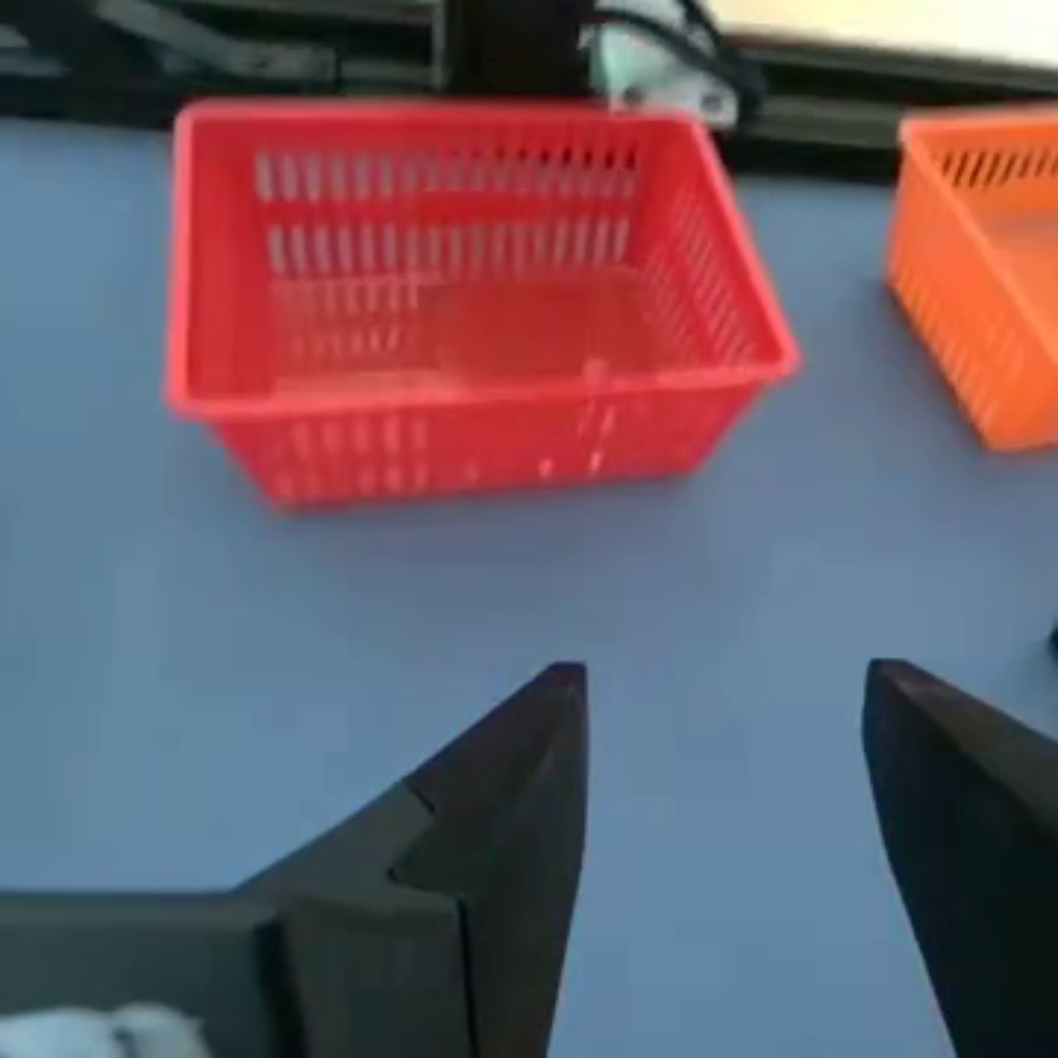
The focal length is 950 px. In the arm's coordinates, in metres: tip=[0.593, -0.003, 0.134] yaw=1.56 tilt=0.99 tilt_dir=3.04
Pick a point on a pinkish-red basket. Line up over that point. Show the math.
Pinkish-red basket: pixel (456, 280)
Spot straight below the gripper: (607, 938)
Offset right in the picture ≈ -0.054 m
Offset up in the picture ≈ 0.195 m
Picture right, in the arm's axes = (cos(yaw), sin(yaw)) = (cos(1.56), sin(1.56)) = (0.011, 1.000)
Picture up, in the arm's axes = (-sin(yaw), cos(yaw)) = (-1.000, 0.011)
Move = offset right × picture right + offset up × picture up = -0.054 × (0.011, 1.000) + 0.195 × (-1.000, 0.011) = (-0.196, -0.052) m
New position = tip + move = (0.593, -0.003) + (-0.196, -0.052) = (0.397, -0.055) m
Length of the move = √((-0.196)² + (-0.052)²) = 0.203 m
Lined up already (within 0.02 m)? 0.203 ≥ 0.02, so no
